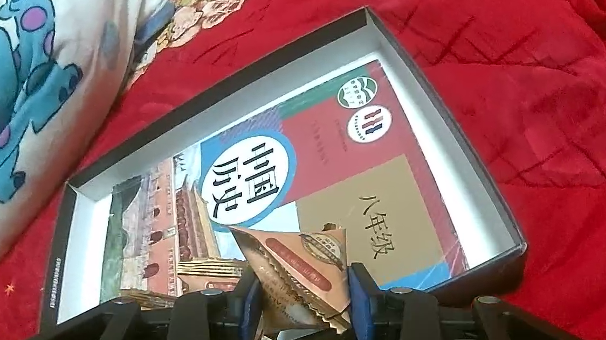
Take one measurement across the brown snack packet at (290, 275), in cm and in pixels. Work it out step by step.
Physical size ≈ 3.3 cm
Opposite edges: (289, 328), (291, 232)
Apparent size = √((291 - 289)² + (328 - 232)²) = 96 px
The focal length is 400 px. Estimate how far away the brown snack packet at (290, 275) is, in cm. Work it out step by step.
Distance from the camera = focal length · physical size / apparent size = 400 · 3.3 / 96 = 13.8 cm
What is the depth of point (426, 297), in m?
0.091
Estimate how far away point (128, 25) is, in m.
0.500
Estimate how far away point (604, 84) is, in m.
0.192
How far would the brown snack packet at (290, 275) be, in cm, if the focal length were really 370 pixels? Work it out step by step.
Distance from the camera = focal length · physical size / apparent size = 370 · 3.3 / 96 = 12.7 cm
